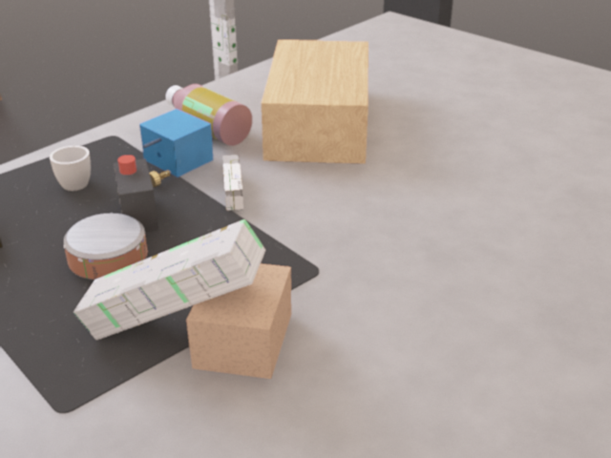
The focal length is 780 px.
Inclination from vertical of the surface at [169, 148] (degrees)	0
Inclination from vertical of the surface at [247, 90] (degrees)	90
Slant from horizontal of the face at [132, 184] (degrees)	0
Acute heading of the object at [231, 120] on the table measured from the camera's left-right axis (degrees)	45
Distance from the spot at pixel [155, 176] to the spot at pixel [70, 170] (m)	0.102
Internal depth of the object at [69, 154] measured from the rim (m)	0.034
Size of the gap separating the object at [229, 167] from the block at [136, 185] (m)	0.084
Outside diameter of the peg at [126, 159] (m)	0.019
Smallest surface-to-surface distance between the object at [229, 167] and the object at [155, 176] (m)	0.068
